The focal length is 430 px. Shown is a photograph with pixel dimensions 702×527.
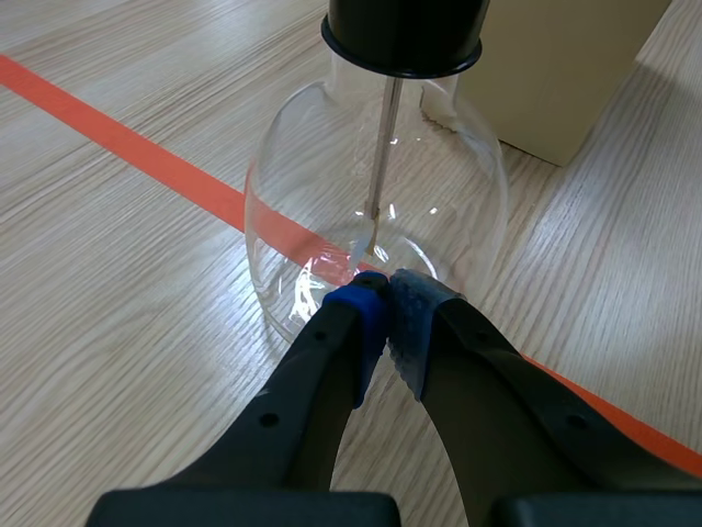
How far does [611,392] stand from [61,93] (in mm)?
347

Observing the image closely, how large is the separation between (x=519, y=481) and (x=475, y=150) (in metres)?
0.094

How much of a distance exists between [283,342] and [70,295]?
9.7cm

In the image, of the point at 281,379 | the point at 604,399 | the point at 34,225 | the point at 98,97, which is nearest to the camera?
the point at 281,379

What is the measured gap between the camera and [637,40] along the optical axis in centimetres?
19.8

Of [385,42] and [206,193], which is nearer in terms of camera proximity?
[385,42]

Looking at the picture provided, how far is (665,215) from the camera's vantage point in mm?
242

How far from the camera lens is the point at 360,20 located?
9.3 centimetres

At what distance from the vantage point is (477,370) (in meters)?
0.084

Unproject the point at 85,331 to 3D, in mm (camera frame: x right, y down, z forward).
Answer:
(-113, 24, 179)

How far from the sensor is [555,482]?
0.063 meters

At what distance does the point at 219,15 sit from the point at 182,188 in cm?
19.3

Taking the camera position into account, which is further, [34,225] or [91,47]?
[91,47]

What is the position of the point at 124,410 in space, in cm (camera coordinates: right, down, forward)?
(-8.7, 5.2, 16.2)

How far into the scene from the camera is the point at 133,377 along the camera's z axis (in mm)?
169

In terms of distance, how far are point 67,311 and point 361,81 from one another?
0.161 m

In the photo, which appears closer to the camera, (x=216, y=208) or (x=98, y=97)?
(x=216, y=208)

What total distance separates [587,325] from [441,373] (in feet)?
0.429

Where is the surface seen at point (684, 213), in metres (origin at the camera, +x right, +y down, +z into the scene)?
(0.189, -0.034, 0.244)

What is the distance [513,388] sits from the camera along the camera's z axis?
0.074 meters

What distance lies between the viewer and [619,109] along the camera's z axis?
301 millimetres

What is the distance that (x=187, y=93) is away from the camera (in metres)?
0.276

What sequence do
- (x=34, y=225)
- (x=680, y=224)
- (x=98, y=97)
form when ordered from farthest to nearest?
(x=98, y=97)
(x=680, y=224)
(x=34, y=225)
